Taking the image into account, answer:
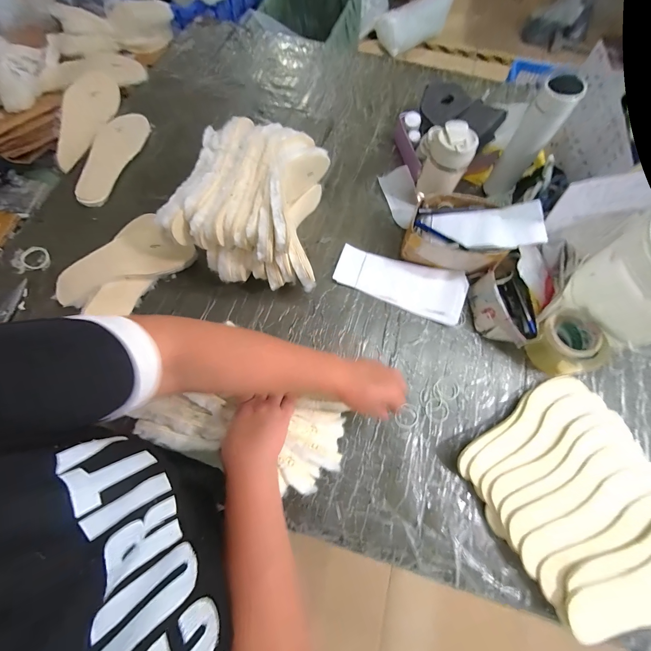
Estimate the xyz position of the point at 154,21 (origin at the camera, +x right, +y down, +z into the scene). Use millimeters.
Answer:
(-494, -879, 795)

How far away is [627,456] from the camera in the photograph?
44.7 cm

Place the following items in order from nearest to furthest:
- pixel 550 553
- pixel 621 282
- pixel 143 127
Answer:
pixel 550 553
pixel 621 282
pixel 143 127

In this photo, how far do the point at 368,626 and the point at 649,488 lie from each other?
3.003 ft

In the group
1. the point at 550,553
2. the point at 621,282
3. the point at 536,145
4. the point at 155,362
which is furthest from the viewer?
the point at 536,145

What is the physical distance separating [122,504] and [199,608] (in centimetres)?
9.5

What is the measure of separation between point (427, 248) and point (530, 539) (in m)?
0.499

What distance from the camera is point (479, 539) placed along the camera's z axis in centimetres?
43.3

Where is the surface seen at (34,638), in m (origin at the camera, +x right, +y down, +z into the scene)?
(-0.145, 0.156, 0.137)

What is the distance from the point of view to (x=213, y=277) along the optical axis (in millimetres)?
595

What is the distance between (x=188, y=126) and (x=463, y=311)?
2.714 feet

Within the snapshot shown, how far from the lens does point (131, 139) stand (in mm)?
681

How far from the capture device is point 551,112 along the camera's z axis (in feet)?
1.576

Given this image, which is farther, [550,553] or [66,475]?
[550,553]

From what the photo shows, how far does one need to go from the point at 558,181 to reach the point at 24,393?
0.800 meters

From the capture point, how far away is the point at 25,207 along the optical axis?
0.611 meters

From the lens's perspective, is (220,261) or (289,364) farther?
(220,261)

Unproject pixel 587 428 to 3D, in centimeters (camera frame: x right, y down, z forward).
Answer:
(43.5, 17.2, 45.7)

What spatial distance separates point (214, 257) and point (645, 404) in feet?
2.735

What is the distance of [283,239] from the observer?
1.403ft

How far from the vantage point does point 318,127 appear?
733 millimetres

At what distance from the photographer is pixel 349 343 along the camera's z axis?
0.543 m

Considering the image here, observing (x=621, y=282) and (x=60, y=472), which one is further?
(x=621, y=282)
